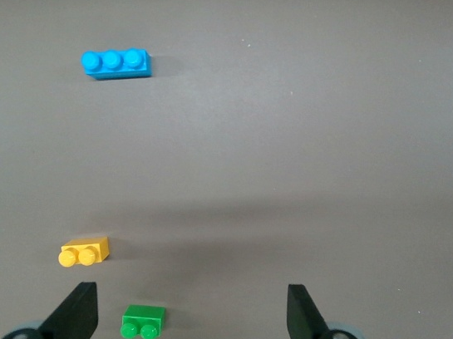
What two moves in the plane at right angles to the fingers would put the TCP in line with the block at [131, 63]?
left by 111 mm, then up by 189 mm

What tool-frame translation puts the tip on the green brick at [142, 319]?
left by 106 mm, then down by 210 mm, then forward by 334 mm

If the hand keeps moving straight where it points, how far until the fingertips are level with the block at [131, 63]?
approximately 323 mm

